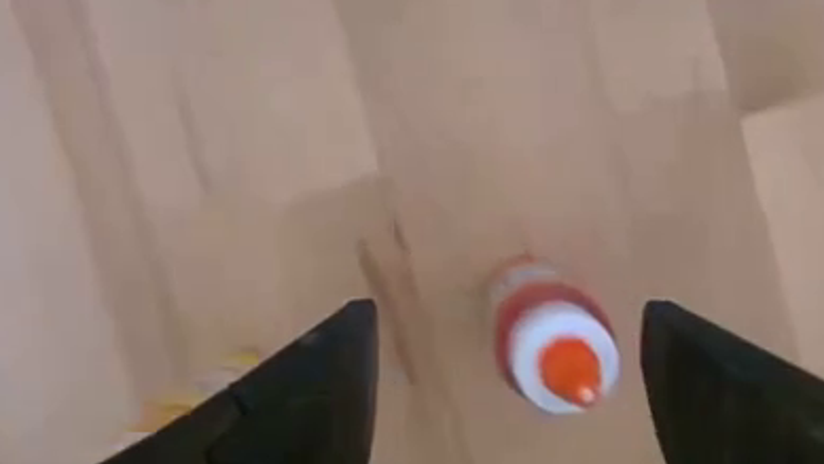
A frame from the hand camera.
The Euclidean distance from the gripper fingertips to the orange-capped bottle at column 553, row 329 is 7.1 cm.
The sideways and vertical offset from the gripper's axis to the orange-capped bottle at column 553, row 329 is 1.3 cm right and 3.3 cm down.
